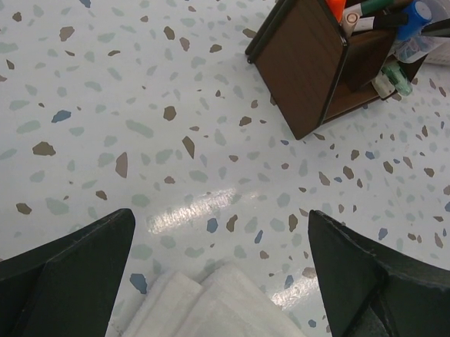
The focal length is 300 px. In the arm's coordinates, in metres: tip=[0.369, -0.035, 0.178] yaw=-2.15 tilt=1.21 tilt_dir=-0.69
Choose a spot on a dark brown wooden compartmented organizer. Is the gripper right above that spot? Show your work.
Dark brown wooden compartmented organizer: at (318, 72)
Going straight down, the gripper lands at: (178, 246)
Error right in the image ≈ 0.121 m
Error up in the image ≈ 0.169 m
Image right, in the arm's axes = (cos(yaw), sin(yaw)) = (cos(-2.15), sin(-2.15)) = (-0.547, -0.837)
Image up, in the arm's axes = (-sin(yaw), cos(yaw)) = (0.837, -0.547)
Move = error right × image right + error up × image up = 0.121 × (-0.547, -0.837) + 0.169 × (0.837, -0.547) = (0.075, -0.194) m
Target = tip + move = (0.369, -0.035) + (0.075, -0.194) = (0.444, -0.229) m
Distance to move = √(0.075² + (-0.194)²) = 0.208 m
Lined up (within 0.02 m)? 0.208 ≥ 0.02, so no
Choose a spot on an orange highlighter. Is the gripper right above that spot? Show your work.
Orange highlighter: at (336, 1)
Going straight down, the gripper lands at: (178, 246)
Error right in the image ≈ 0.111 m
Error up in the image ≈ 0.206 m
Image right, in the arm's axes = (cos(yaw), sin(yaw)) = (cos(-2.15), sin(-2.15)) = (-0.547, -0.837)
Image up, in the arm's axes = (-sin(yaw), cos(yaw)) = (0.837, -0.547)
Move = error right × image right + error up × image up = 0.111 × (-0.547, -0.837) + 0.206 × (0.837, -0.547) = (0.112, -0.206) m
Target = tip + move = (0.369, -0.035) + (0.112, -0.206) = (0.481, -0.241) m
Distance to move = √(0.112² + (-0.206)²) = 0.234 m
Lined up (within 0.02 m)? 0.234 ≥ 0.02, so no
